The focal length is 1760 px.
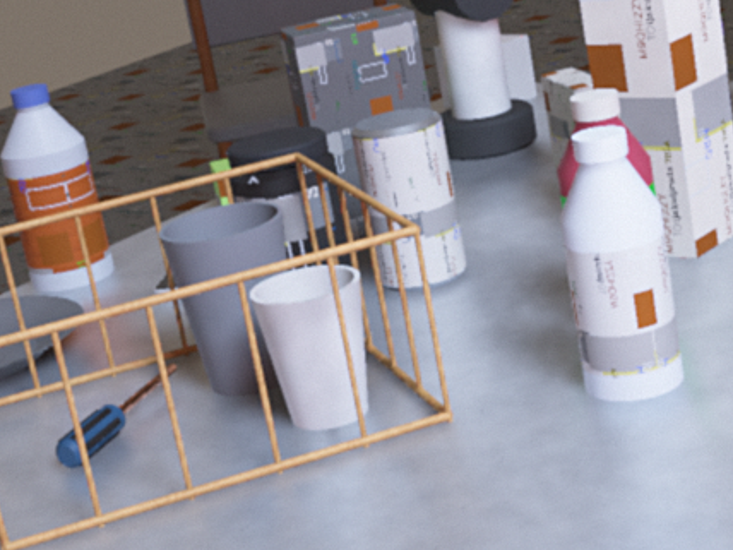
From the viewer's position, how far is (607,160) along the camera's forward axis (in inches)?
38.88

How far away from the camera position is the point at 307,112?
1.392 meters

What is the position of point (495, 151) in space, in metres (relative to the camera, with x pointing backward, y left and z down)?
(-1.600, -0.118, -0.112)

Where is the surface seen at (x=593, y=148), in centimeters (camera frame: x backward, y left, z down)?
(-98.6, -12.7, -7.1)

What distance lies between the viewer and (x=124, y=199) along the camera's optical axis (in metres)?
1.191

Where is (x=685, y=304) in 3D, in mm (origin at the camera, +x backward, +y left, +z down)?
(-1153, -209, 19)

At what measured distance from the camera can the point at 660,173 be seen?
1.229 metres

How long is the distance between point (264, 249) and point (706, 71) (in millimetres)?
347

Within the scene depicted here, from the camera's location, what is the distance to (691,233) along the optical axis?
1.230 metres

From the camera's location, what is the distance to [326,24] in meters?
1.403

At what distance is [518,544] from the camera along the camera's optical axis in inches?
34.36

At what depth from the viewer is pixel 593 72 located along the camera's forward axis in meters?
1.237

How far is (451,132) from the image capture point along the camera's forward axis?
1.607 m
